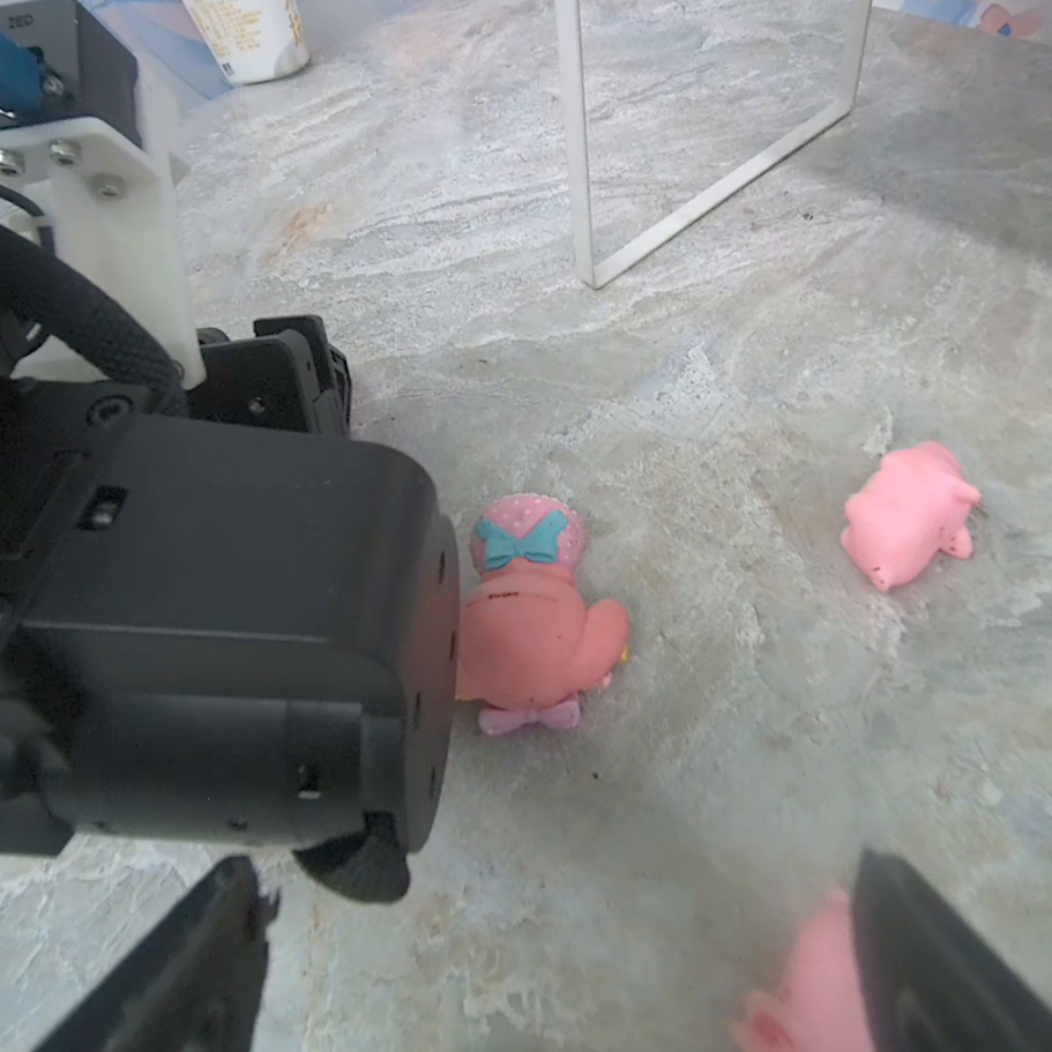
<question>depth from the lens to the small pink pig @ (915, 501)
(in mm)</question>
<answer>235 millimeters or so.</answer>
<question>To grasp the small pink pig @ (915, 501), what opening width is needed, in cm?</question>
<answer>It's about 4.1 centimeters across.</answer>
